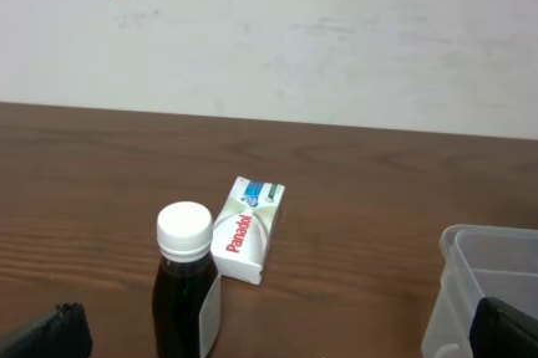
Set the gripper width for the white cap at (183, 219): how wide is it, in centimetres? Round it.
3 centimetres, roughly.
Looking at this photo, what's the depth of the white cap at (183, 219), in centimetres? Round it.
Depth: 22 centimetres.
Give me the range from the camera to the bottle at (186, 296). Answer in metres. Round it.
It's roughly 0.22 metres from the lens.
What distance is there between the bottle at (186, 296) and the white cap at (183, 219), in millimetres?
It comes to 44 millimetres.
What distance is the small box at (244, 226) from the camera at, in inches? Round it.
Depth: 14 inches.
